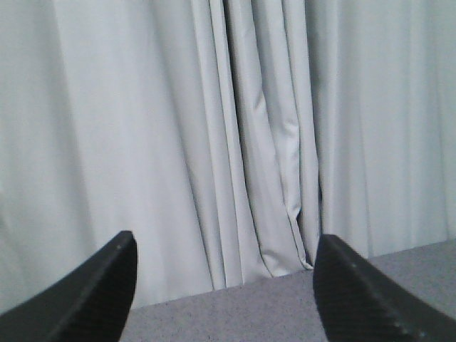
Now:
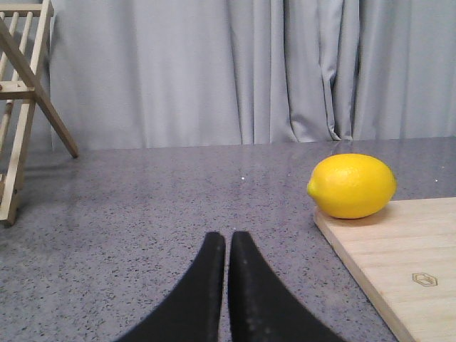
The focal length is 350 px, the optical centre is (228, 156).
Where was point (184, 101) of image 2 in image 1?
[147, 256]
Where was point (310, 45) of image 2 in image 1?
[273, 188]
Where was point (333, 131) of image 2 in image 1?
[305, 262]
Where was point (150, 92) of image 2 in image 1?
hidden
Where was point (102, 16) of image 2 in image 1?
[47, 190]
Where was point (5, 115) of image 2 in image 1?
out of view
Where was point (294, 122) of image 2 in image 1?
[265, 256]
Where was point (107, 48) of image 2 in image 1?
[56, 220]
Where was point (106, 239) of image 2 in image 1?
out of view
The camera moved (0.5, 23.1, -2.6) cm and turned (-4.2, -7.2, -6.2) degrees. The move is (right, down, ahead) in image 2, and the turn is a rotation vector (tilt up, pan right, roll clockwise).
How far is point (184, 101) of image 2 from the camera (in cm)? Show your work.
Match in image 1: (147, 256)
Lens distortion: small
Corrected for the turn = (147, 256) rotated by (4.2, 7.2, 6.2) degrees = (185, 220)
Shift in y = 220 - 101 = 119 px
Pixels from centre = 220 - 156 = 64 px
Depth = (focal length * move down - pixels from centre * move ahead) / shift = (350 * 23.1 - 64 * (-2.6)) / 119 = (8085 - (-166.4)) / 119 = 8251.4 / 119 = 69.3 cm
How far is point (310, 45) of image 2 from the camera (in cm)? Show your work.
Match in image 1: (273, 188)
Lens distortion: small
Corrected for the turn = (273, 188) rotated by (4.2, 7.2, 6.2) degrees = (316, 170)
Shift in y = 170 - 45 = 125 px
Pixels from centre = 170 - 156 = 14 px
Depth = (focal length * move down - pixels from centre * move ahead) / shift = (350 * 23.1 - 14 * (-2.6)) / 125 = (8085 - (-36.4)) / 125 = 8121.4 / 125 = 65.0 cm
